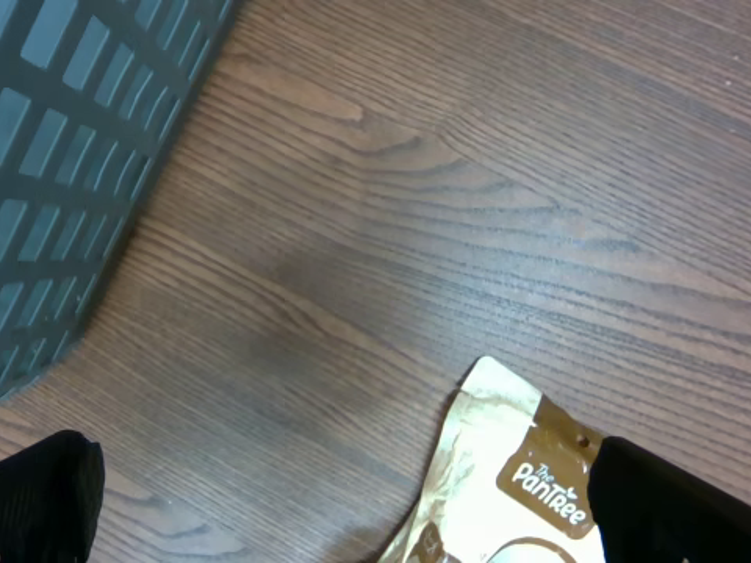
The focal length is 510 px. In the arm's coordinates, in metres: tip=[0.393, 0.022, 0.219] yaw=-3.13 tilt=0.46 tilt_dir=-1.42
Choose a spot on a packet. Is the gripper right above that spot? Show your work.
Packet: at (499, 513)
Spot straight below the gripper: (359, 337)
Error right in the image ≈ 0.083 m
Error up in the image ≈ -0.099 m
Image right, in the arm's axes = (cos(yaw), sin(yaw)) = (cos(-3.13), sin(-3.13)) = (-1.000, -0.012)
Image up, in the arm's axes = (-sin(yaw), cos(yaw)) = (0.012, -1.000)
Move = error right × image right + error up × image up = 0.083 × (-1.000, -0.012) + (-0.099) × (0.012, -1.000) = (-0.084, 0.098) m
Goal = tip + move = (0.393, 0.022) + (-0.084, 0.098) = (0.309, 0.120) m
Length of the move = √((-0.084)² + 0.098²) = 0.129 m
Lined up (within 0.02 m)? 0.129 ≥ 0.02, so no
